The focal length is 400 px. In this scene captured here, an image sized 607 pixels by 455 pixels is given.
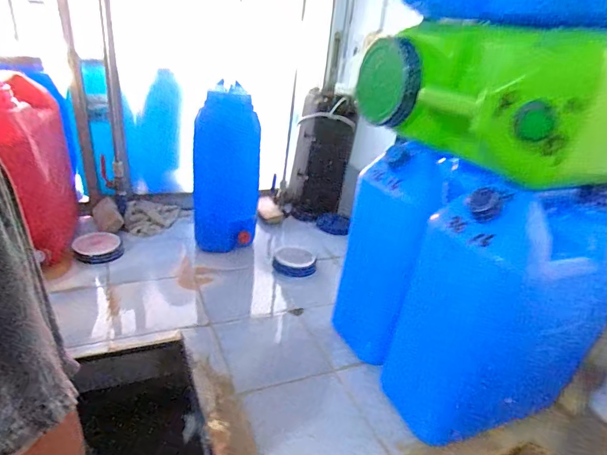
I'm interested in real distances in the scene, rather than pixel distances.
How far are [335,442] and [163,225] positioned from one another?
840mm

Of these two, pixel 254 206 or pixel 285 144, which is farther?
pixel 285 144

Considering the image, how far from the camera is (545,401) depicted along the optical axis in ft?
2.284

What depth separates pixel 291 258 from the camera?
108.0 cm

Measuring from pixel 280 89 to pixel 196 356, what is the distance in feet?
2.655

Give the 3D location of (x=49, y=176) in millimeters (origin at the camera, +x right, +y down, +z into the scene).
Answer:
(-564, -110, 888)

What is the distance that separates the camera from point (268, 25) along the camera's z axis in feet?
3.767

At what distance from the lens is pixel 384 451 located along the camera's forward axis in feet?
2.022

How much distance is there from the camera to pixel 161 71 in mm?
1175

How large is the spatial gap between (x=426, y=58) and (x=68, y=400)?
559mm

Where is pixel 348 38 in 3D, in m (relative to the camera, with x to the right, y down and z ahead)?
(0.135, -0.570, 1.276)

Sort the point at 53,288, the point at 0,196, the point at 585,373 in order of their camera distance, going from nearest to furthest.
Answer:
1. the point at 0,196
2. the point at 585,373
3. the point at 53,288

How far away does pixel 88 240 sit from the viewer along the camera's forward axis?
102.7cm

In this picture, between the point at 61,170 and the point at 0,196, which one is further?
the point at 61,170

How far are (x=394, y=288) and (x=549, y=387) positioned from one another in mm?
314

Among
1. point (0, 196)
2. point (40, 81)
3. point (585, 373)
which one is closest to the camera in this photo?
point (0, 196)

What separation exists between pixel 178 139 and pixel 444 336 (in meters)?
0.986

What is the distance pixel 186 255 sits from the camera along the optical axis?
107.6 centimetres

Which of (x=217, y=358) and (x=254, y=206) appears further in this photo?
(x=254, y=206)

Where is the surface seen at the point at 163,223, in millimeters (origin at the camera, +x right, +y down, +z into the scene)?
(-432, -10, 1227)

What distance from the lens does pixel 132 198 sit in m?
1.184

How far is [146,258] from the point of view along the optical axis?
3.853 feet

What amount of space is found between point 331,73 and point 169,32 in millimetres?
490
